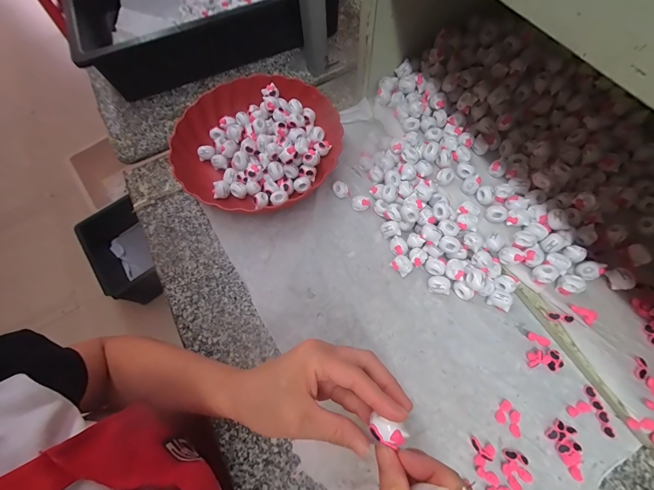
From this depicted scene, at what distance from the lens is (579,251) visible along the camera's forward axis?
1.080 feet

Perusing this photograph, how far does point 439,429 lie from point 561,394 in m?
0.144

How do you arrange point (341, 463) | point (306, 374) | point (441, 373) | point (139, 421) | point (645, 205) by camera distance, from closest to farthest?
point (306, 374) < point (139, 421) < point (341, 463) < point (441, 373) < point (645, 205)

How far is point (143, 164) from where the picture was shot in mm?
458

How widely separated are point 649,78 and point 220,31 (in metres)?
0.521

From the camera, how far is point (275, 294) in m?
0.357

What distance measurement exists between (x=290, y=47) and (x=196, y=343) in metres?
0.544

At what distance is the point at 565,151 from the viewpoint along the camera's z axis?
37.2cm

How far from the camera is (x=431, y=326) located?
0.340 meters

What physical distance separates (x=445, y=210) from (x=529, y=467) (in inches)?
11.37

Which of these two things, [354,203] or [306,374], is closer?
[306,374]

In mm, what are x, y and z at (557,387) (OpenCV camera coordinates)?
(260, 161, 312)

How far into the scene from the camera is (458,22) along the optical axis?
42.6cm

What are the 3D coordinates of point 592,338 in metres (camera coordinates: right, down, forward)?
(0.299, 0.105, 0.312)

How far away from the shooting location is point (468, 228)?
0.355 metres

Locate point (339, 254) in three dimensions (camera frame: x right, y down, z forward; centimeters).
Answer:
(1.7, 1.3, 37.9)

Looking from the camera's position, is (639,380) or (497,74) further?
(497,74)

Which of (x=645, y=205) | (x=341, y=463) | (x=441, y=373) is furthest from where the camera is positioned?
(x=645, y=205)

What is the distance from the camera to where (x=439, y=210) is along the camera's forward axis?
1.175 feet

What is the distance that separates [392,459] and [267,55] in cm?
63.2

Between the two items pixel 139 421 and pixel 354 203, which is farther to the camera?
pixel 354 203

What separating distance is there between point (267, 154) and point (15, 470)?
36.0 centimetres

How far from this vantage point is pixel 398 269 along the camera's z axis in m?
0.357
